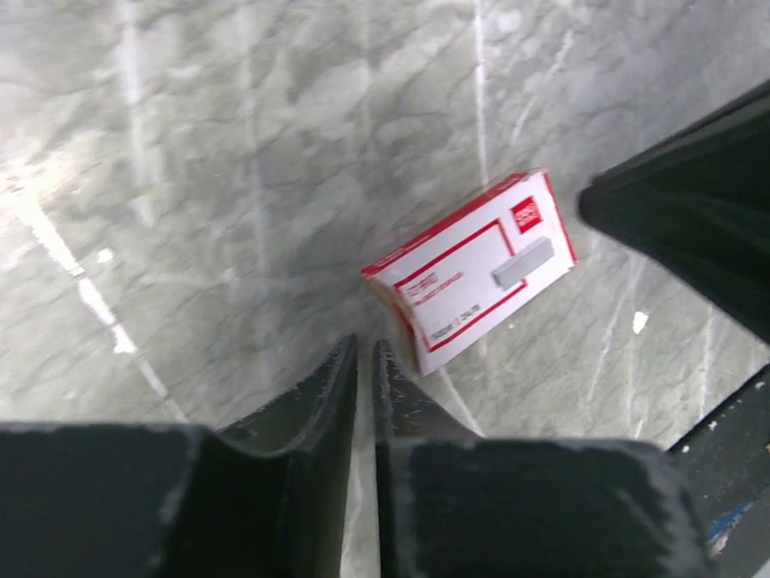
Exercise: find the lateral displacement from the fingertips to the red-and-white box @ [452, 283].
Right: 2.8 centimetres.
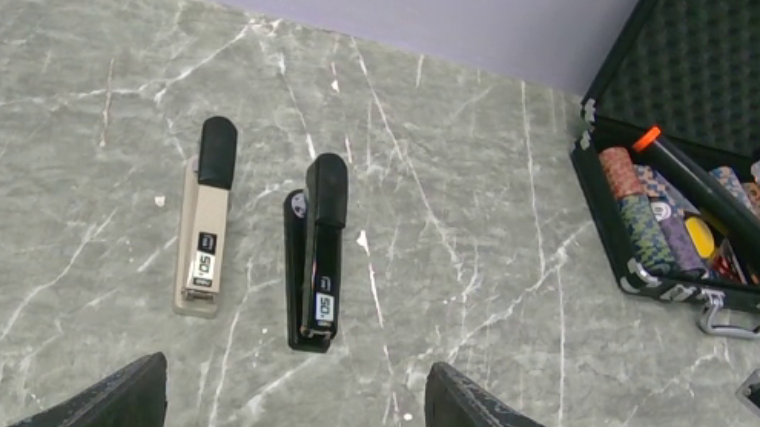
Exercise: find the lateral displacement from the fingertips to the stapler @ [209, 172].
Left: 7.8 centimetres.
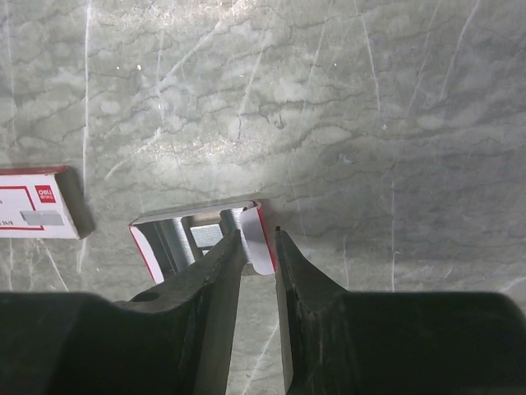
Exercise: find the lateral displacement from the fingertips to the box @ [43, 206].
Left: 11.6 centimetres.
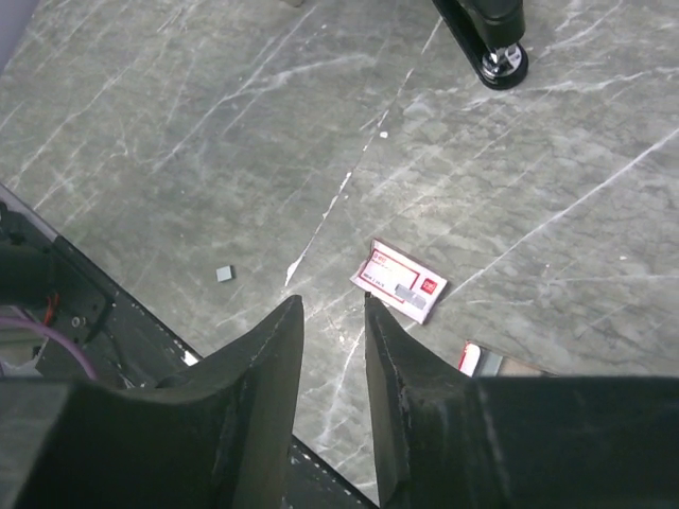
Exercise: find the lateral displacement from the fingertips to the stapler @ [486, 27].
Right: 9.6 centimetres.
